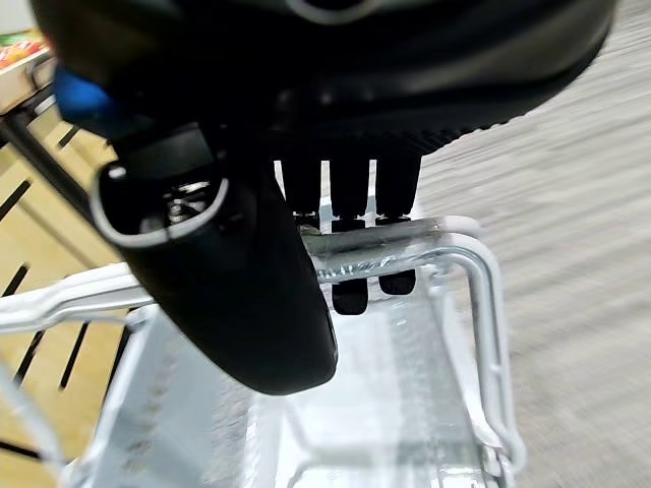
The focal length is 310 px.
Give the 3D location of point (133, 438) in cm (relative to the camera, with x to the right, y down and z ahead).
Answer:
(-13.9, 13.5, 22.3)

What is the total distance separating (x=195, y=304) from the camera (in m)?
0.056

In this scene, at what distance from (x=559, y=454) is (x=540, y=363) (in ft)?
0.523

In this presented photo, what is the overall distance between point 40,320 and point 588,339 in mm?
810

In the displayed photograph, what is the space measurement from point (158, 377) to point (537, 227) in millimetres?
941

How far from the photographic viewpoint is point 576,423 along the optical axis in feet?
1.697

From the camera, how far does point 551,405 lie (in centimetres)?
54.7

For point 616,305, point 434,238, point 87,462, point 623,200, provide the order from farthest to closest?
1. point 623,200
2. point 616,305
3. point 87,462
4. point 434,238

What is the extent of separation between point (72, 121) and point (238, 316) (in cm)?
4.5

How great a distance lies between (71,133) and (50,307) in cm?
110.0

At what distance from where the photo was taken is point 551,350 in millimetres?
610

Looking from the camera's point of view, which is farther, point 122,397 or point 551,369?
point 551,369

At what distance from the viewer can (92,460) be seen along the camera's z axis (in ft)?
0.638

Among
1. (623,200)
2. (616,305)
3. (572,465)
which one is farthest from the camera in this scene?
(623,200)

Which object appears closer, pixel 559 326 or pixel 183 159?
pixel 183 159

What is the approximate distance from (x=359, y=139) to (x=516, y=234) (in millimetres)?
935

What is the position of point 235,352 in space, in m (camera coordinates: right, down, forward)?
(-0.019, 0.021, 0.066)

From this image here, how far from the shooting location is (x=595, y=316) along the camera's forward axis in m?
0.629

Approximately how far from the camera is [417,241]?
0.320 feet

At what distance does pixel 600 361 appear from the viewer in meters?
0.571

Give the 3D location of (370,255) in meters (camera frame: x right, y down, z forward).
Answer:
(0.015, 0.001, 0.099)

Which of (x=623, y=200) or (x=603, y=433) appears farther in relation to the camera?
(x=623, y=200)

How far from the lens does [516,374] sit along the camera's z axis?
598 mm
